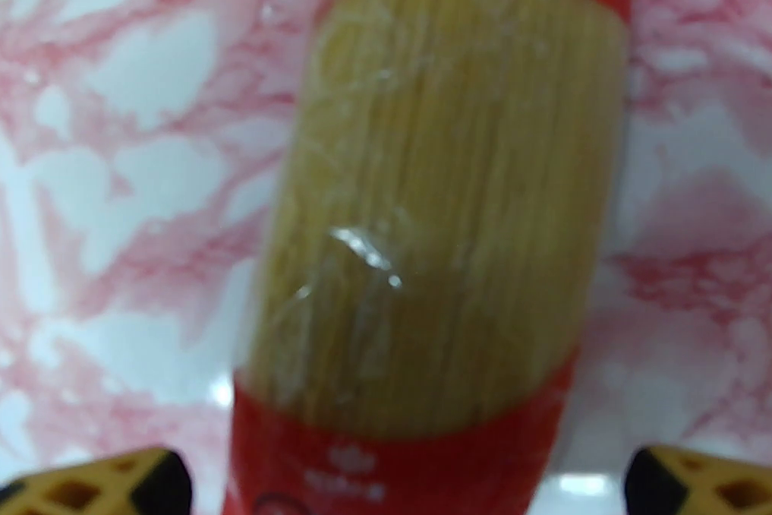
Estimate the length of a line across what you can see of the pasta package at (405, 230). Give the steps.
Real size ≈ 7.4 cm
Endpoints: (276, 203), (592, 271)
Size in the image = √((592 - 276)² + (271 - 203)²) = 323 px
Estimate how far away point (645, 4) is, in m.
0.125
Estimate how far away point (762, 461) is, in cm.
11.7
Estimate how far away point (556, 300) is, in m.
0.108
